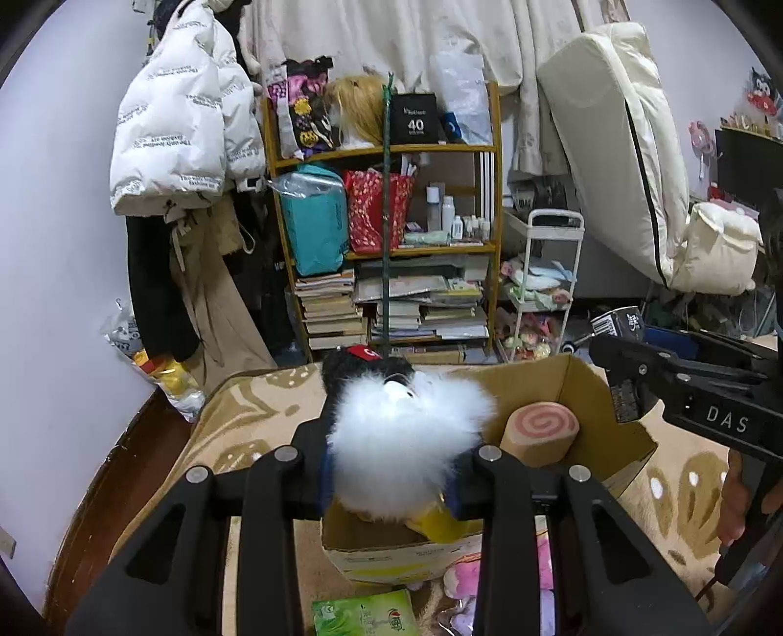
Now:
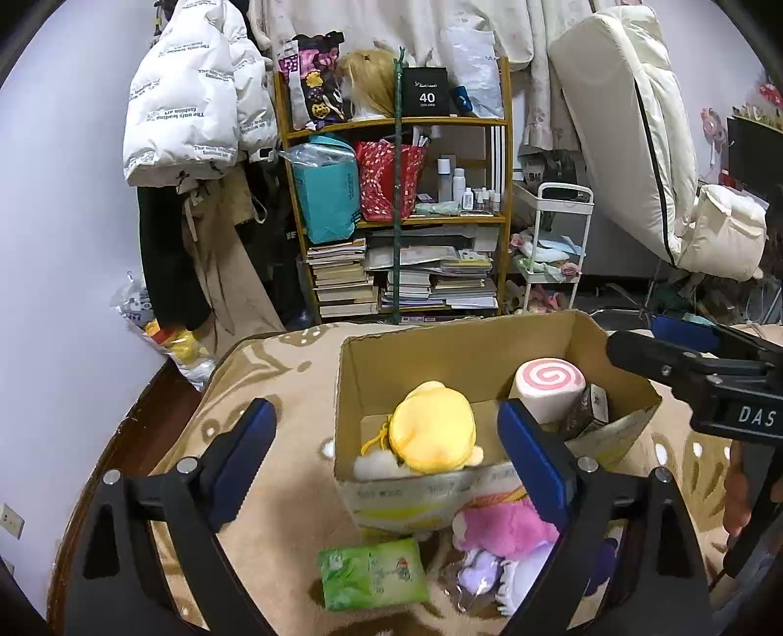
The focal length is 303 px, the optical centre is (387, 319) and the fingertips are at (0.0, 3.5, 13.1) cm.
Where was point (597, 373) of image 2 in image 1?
[590, 417]
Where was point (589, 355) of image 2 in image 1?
[582, 400]
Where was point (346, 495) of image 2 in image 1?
[335, 560]
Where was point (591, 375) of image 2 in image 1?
[585, 419]
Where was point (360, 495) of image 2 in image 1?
[349, 560]
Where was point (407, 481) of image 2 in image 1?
[396, 550]
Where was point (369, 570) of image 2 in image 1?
[362, 620]
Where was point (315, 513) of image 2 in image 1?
[306, 562]
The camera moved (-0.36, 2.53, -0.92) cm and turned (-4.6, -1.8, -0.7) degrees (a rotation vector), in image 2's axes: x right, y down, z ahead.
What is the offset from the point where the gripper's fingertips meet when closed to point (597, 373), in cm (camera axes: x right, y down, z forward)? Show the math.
Same point in image 1: (590, 417)
Lens distortion: too large to triangulate
Depth ≈ 24.3 cm
Right of the camera ≈ 20.8 cm
Down from the camera ≈ 5.3 cm
From the fingertips = (right, down, depth) − fingertips = (20.8, 5.3, 24.3) − (0.0, 3.5, 13.1) = (20.8, 1.8, 11.2) cm
Is that point where the fingertips would close? no
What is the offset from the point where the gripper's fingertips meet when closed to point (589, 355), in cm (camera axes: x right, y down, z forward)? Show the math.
Same point in image 1: (582, 400)
Lens distortion: too large to triangulate
Depth ≈ 25.6 cm
Right of the camera ≈ 20.6 cm
Down from the camera ≈ 3.7 cm
From the fingertips = (right, down, depth) − fingertips = (20.6, 3.7, 25.6) − (0.0, 3.5, 13.1) = (20.6, 0.2, 12.5) cm
Is that point where the fingertips would close? no
